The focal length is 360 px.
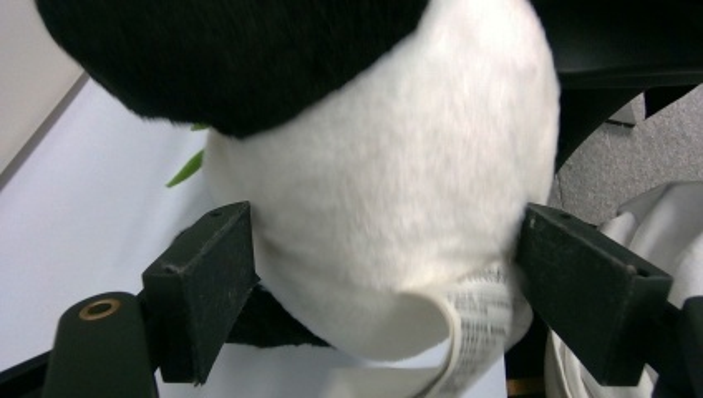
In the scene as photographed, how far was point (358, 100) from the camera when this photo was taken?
96 mm

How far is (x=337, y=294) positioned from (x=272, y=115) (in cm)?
5.9

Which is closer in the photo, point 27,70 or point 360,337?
point 360,337

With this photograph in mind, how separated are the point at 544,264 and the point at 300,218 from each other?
0.068m

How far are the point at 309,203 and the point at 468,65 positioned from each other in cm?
5.9

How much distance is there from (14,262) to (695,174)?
1633mm

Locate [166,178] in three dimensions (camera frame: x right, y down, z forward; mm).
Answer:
(-119, -13, 230)

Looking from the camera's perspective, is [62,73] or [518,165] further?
[62,73]

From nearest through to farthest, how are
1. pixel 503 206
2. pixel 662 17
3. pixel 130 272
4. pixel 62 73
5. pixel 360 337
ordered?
pixel 503 206
pixel 360 337
pixel 130 272
pixel 62 73
pixel 662 17

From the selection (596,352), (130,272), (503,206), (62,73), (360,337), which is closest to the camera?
(596,352)

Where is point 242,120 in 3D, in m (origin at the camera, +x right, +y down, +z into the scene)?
(-0.029, -0.021, 0.097)

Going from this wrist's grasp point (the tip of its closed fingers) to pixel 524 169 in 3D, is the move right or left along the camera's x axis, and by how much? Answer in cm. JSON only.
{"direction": "right", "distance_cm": 4.0}

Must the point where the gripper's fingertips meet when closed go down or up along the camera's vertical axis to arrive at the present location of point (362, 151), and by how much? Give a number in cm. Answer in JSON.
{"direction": "up", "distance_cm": 2.0}

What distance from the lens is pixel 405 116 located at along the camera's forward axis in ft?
0.316

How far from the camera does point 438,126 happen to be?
0.098 metres

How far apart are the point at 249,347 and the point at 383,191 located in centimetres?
13.8

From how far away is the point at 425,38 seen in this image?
0.310 feet

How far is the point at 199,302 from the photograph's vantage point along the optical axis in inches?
2.62

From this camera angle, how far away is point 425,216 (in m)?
0.103

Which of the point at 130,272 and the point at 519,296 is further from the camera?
the point at 130,272

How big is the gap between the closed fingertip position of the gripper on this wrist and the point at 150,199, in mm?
174

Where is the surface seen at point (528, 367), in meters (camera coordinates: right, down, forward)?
(0.146, 0.140, 0.296)

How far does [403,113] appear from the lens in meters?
0.096

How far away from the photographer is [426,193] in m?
0.102

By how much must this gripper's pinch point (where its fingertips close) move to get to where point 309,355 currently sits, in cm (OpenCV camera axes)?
(-3.3, 7.7, 8.0)

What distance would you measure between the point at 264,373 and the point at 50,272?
0.432 ft

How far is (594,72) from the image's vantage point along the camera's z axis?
275mm
